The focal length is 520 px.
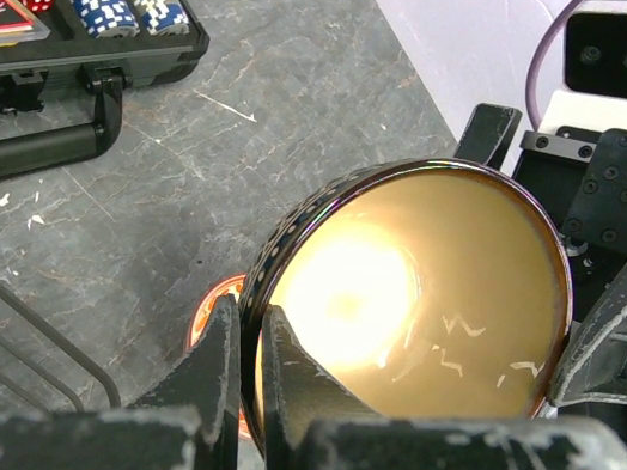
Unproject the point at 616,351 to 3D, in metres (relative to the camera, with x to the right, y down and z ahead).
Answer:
(0.112, 0.043, 0.201)

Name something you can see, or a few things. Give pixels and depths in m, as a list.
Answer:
- bowl [438, 293]: 0.181 m

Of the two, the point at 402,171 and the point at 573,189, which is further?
the point at 573,189

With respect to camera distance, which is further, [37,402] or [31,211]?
[31,211]

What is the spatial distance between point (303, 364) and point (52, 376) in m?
0.274

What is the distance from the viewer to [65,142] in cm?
35.1

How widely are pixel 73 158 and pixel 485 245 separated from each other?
0.304 metres

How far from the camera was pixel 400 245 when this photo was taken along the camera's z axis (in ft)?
0.567

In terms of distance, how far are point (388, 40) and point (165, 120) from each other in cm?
42.3

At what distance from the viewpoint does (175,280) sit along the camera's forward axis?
15.37 inches

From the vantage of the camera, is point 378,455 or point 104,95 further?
point 104,95

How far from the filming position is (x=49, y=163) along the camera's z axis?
1.145 feet

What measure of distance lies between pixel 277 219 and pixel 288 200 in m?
0.029

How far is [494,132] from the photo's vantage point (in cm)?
25.7

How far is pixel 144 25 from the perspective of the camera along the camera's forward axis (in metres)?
0.395

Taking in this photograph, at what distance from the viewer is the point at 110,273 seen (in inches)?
14.13

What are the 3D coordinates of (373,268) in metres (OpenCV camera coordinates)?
(0.019, 0.011, 0.173)

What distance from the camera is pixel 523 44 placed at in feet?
2.316
